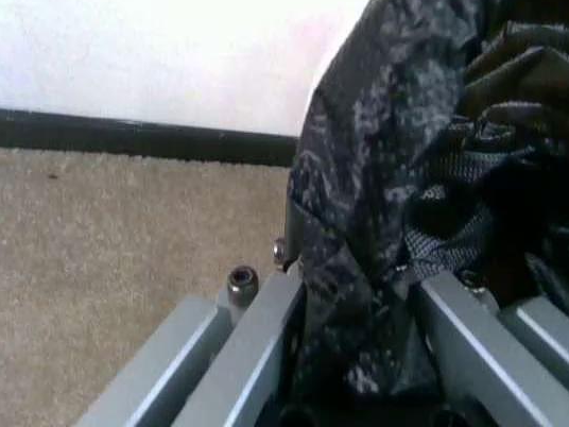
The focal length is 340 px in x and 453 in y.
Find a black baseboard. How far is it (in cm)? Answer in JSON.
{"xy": [2, 129], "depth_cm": 40.3}
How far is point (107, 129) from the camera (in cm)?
43.8
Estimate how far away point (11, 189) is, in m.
0.406
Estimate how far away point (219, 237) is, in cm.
48.0
